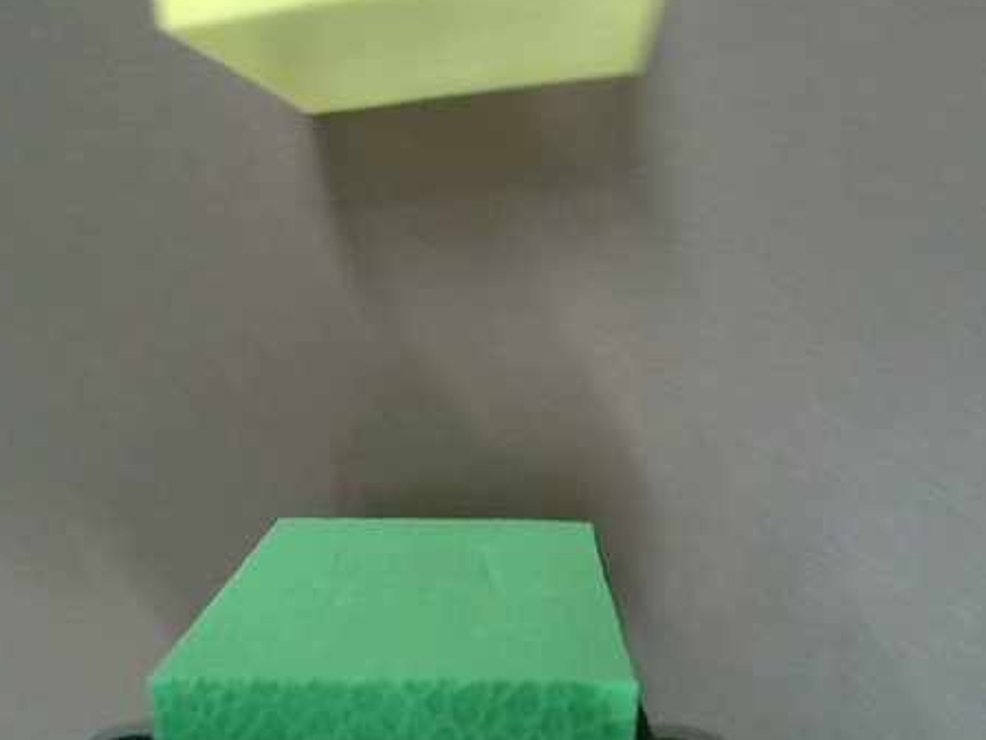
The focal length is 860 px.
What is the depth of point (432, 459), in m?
0.17
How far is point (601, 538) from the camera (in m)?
0.17
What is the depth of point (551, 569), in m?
0.14
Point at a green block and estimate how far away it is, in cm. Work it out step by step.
Position in the image: (395, 716)
Edge pixels: (155, 712), (634, 712)
Apparent size = 634 − 155 = 479 px
Real size ≈ 5.8 cm
Distance from the camera = focal length × real size ÷ apparent size = 860 × 5.8 ÷ 479 = 10.4 cm
